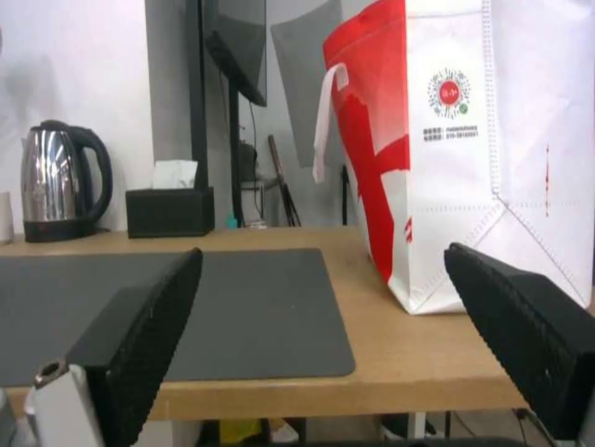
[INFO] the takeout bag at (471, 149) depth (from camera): 33.8cm
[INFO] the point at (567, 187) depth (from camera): 32.3cm
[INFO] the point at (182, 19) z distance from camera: 107.2cm
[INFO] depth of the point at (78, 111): 89.0cm
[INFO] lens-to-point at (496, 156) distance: 33.4cm
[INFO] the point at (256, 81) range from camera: 142.2cm
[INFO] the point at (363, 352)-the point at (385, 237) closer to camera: the point at (363, 352)
